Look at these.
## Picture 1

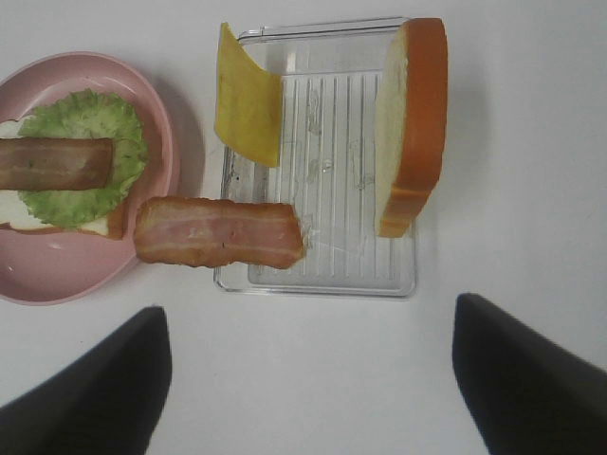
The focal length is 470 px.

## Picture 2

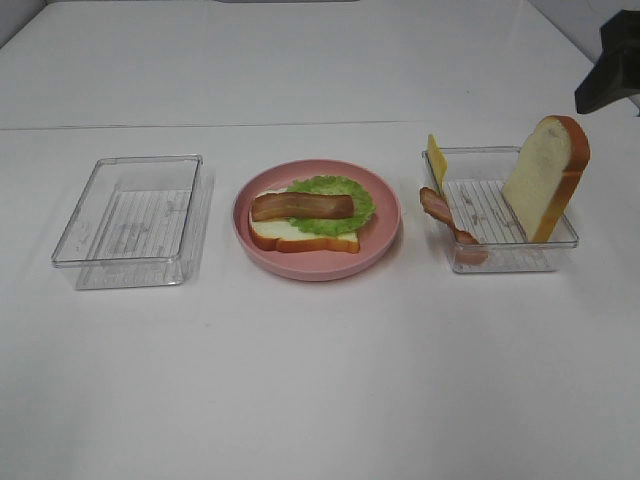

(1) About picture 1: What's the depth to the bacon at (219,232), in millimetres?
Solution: Its depth is about 308 millimeters.
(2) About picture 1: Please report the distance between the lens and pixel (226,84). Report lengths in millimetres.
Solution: About 324 millimeters.
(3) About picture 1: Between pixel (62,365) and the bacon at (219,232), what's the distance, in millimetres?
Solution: Close to 186 millimeters.
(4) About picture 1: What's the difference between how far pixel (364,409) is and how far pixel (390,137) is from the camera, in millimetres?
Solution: 63 millimeters.
